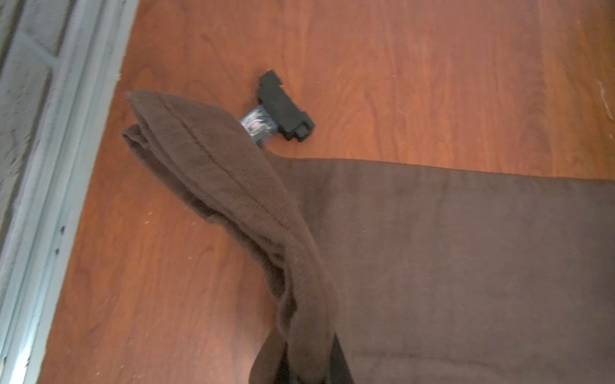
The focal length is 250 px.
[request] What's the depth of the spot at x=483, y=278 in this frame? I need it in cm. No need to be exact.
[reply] Close to 28cm.
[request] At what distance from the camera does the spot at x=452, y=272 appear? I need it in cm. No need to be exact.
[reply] Looks like 27cm.
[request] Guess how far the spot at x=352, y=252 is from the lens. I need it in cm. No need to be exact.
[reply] It's about 26cm away.
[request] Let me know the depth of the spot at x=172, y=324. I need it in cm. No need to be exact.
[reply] About 23cm.
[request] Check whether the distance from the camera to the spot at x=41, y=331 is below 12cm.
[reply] No.
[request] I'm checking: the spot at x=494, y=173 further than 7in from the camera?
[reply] Yes.
